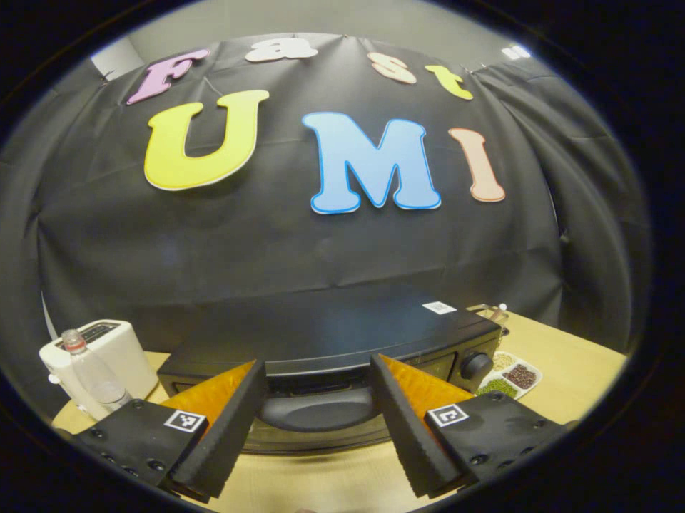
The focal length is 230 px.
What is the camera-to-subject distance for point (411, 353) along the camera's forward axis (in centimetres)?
17.8

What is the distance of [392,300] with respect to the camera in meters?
0.324

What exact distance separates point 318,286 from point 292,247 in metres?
0.117

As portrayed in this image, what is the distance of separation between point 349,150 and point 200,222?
1.358 ft

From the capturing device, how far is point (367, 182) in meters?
0.538

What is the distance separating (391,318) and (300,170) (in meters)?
0.421

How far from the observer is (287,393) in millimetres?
151

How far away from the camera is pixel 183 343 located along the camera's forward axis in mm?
188

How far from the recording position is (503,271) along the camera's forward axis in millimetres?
677

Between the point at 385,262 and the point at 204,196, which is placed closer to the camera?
the point at 204,196

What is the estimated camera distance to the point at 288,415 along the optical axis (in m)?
0.118

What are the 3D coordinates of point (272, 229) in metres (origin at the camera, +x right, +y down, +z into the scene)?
(-0.154, -0.070, 0.484)

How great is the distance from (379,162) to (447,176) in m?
0.228

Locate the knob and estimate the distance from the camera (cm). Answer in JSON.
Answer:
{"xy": [476, 365], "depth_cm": 18.9}

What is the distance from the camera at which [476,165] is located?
0.637 m

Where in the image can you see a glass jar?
(491, 311)

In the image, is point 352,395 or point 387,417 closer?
point 387,417

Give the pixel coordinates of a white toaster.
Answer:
[103,352]

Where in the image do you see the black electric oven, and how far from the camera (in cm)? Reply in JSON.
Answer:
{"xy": [345, 335], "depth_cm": 22.2}

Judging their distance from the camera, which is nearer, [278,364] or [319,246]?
[278,364]

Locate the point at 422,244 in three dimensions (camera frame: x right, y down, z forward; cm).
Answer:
(21.4, -3.6, 58.0)
